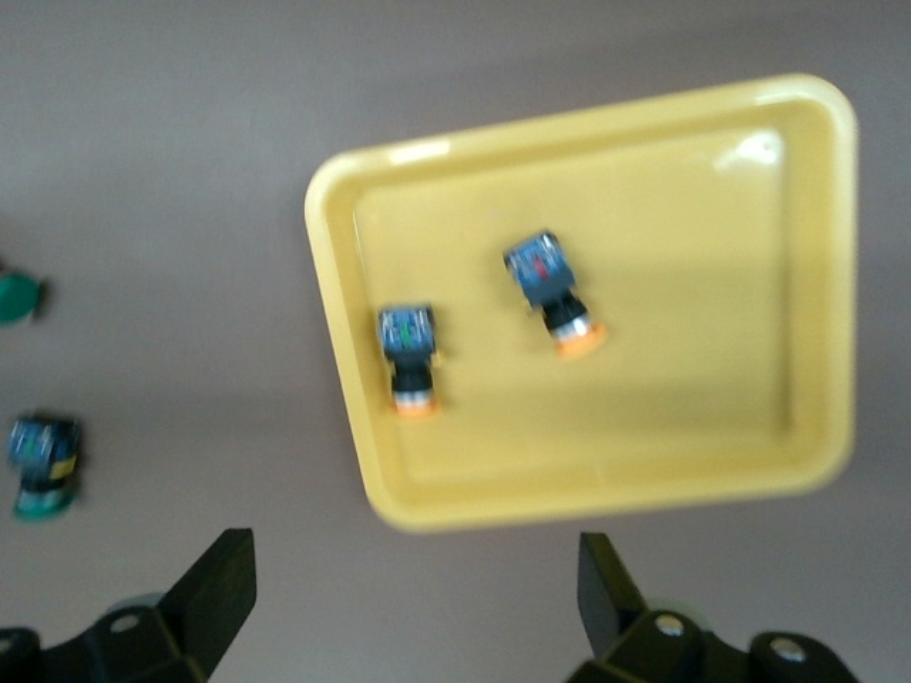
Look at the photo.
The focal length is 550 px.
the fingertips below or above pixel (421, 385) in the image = below
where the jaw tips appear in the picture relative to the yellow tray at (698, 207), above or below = below
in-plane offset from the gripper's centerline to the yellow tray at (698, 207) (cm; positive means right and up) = +17.0, +12.6
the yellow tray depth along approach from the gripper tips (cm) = 21.2
